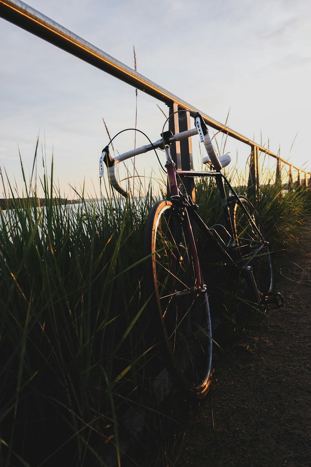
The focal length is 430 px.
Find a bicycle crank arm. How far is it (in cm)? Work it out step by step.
Position in the image: (260, 296)
Edges: (243, 267), (278, 308)
Size in the image = sqrt((278 - 243)^2 + (308 - 267)^2) = 54 px
True size: about 23.7 cm
Depth = focal length * true size / size in the image = 430 * 23.7 / 54 = 188.7 cm
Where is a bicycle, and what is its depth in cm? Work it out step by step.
Position in the image: (186, 266)
Edges: (196, 115), (202, 395)
Size in the image = sqrt((202 - 196)^2 + (395 - 115)^2) = 280 px
True size: about 96.9 cm
Depth = focal length * true size / size in the image = 430 * 96.9 / 280 = 148.8 cm
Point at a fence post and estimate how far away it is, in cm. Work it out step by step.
Position in the image: (187, 152)
Edges: (183, 112), (193, 201)
Size in the image = sqrt((193 - 183)^2 + (201 - 112)^2) = 90 px
True size: about 43.8 cm
Depth = focal length * true size / size in the image = 430 * 43.8 / 90 = 209.3 cm
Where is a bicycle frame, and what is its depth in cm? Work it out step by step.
Position in the image: (203, 226)
Edges: (171, 161), (259, 300)
Size in the image = sqrt((259 - 171)^2 + (300 - 161)^2) = 165 px
True size: about 60.6 cm
Depth = focal length * true size / size in the image = 430 * 60.6 / 165 = 157.9 cm
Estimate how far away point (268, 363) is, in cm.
156.1
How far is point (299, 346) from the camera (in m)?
1.667
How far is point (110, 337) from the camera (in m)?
1.295
